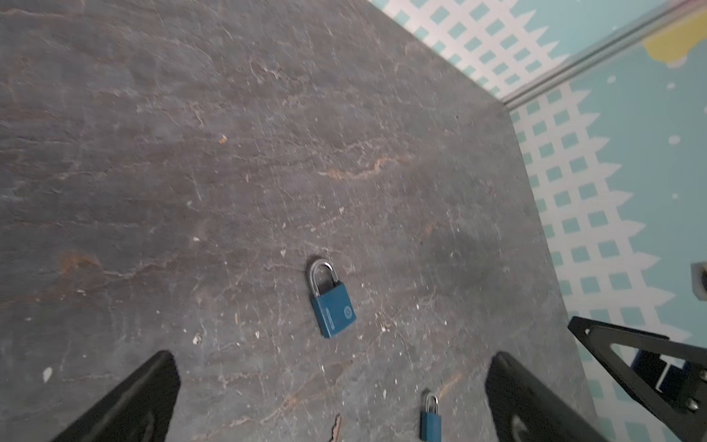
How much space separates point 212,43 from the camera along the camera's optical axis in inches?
11.48

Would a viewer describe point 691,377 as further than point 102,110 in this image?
Yes

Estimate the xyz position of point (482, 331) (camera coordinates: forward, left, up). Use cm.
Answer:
(46.7, -17.9, -14.2)

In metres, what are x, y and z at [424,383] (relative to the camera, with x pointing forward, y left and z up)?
(0.365, -0.076, -0.165)

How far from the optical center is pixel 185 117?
257 mm

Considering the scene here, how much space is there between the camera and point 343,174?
366mm

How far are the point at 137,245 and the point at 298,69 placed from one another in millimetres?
255

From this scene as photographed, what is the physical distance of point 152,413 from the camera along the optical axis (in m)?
0.08

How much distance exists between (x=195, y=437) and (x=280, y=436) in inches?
2.55

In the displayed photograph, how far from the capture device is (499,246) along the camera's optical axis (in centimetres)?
57.3

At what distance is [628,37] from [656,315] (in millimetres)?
526

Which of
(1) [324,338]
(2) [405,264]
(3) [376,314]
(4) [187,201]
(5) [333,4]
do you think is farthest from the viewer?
(5) [333,4]

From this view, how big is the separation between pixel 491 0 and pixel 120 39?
63.3 cm

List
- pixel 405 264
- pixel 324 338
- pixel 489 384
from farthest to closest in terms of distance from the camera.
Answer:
pixel 405 264 → pixel 324 338 → pixel 489 384

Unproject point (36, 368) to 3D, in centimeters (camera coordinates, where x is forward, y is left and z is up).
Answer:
(16.8, 17.7, -7.7)

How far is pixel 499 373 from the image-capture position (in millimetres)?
95

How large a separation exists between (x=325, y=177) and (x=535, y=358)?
1.471ft

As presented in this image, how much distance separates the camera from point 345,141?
1.259 feet

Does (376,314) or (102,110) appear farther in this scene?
(376,314)

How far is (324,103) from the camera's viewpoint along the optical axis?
0.38 meters

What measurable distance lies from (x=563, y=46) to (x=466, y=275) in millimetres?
589

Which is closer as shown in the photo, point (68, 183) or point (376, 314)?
point (68, 183)

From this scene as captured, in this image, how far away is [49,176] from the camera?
0.19m
